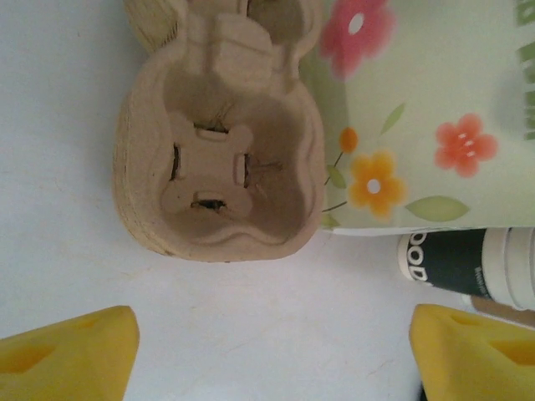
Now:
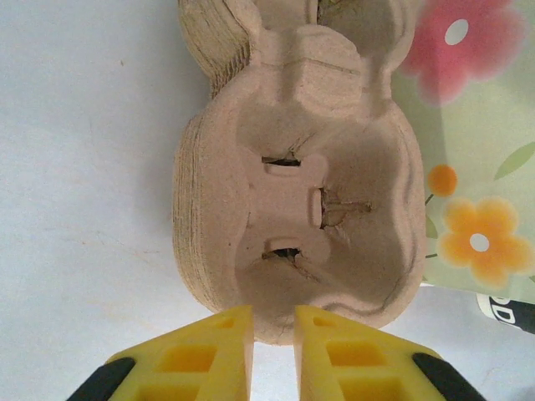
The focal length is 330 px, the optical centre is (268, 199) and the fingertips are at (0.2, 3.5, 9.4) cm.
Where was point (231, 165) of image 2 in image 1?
[157, 113]
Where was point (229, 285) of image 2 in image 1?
[151, 205]
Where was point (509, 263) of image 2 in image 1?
[392, 198]
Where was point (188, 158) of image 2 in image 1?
[124, 111]
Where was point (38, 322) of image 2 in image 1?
out of view
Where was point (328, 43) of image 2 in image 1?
[243, 28]
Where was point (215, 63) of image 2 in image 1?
[153, 41]
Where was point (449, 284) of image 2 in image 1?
[355, 224]
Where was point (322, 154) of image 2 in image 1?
[247, 125]
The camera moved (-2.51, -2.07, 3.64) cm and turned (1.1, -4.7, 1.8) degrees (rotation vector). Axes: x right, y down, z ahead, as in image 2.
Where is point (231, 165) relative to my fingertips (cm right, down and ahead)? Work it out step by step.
Same point in image 1: (157, 113)
Lens distortion: small
Without the rotation = (157, 113) rotated by (-1.1, 4.7, -1.8) degrees = (184, 125)
Parallax in x = 184 - 231 = -47 px
Pixels from centre = 184 - 268 = -84 px
Depth = (focal length × move right - pixels from centre × move ahead) / parallax = (330 × (-2.51) - (-84) × 3.64) / (-47) = (-828.3 - (-305.76)) / (-47) = -522.54 / (-47) = 11.1 cm
Right of the camera = (x - centre x) × depth / focal length = (231 - 268) × 11.1 / 330 = -1.2 cm
Down from the camera = (y - centre y) × depth / focal length = (165 - 199) × 11.1 / 330 = -1.1 cm
Offset = (right, down, depth) - fingertips = (-1.2, -1.1, 11.1) - (0.2, 3.5, 9.4) = (-1.4, -4.6, 1.7) cm
Would closing now pinch that exact spot? no
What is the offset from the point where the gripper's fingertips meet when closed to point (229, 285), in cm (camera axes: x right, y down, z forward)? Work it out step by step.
Same point in image 1: (151, 205)
Lens distortion: small
Without the rotation = (151, 205) rotated by (-1.1, 4.7, -1.8) degrees = (181, 214)
Parallax in y = 214 - 285 = -71 px
Pixels from centre = 214 - 199 = 15 px
Depth = (focal length × move down - pixels from centre × move ahead) / parallax = (330 × (-2.07) - 15 × 3.64) / (-71) = (-683.1 - 54.6) / (-71) = -737.7 / (-71) = 10.4 cm
Right of the camera = (x - centre x) × depth / focal length = (229 - 268) × 10.4 / 330 = -1.2 cm
Down from the camera = (y - centre y) × depth / focal length = (285 - 199) × 10.4 / 330 = 2.7 cm
Offset = (right, down, depth) - fingertips = (-1.2, 2.7, 10.4) - (0.2, 3.5, 9.4) = (-1.4, -0.8, 1.0) cm
Would closing now pinch that exact spot? maybe
